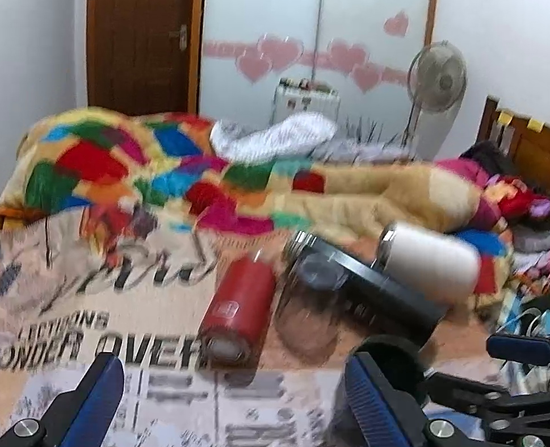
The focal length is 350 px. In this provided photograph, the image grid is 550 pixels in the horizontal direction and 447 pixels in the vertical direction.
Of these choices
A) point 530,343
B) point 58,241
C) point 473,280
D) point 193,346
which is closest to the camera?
point 530,343

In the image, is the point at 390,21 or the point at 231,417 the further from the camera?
the point at 390,21

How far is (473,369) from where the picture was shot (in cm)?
34.6

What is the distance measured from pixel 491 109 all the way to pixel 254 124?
4.747 ft

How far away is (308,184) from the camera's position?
0.880m

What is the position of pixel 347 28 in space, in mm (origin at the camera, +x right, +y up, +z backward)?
(495, 1268, -1976)

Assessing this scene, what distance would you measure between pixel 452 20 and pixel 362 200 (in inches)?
74.03

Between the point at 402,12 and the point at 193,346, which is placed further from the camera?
the point at 402,12

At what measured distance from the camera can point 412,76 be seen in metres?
1.665

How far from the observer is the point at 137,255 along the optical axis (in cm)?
53.2

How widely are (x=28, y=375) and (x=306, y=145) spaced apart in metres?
0.880

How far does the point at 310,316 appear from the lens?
33.6 cm

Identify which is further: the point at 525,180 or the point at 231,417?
the point at 525,180

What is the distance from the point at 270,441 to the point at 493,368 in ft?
0.968

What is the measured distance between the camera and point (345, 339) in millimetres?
370

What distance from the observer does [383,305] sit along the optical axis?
0.359 meters

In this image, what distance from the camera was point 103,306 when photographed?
366 millimetres

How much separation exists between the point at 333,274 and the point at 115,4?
2.852m

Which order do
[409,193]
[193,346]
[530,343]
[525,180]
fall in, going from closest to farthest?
[530,343]
[193,346]
[409,193]
[525,180]

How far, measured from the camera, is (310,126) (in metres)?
1.116

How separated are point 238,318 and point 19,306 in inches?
15.62

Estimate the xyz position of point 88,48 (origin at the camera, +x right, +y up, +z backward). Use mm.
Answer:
(-1424, 1461, -2257)

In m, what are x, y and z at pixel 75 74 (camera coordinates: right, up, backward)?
(-1.563, 1.281, -2.331)
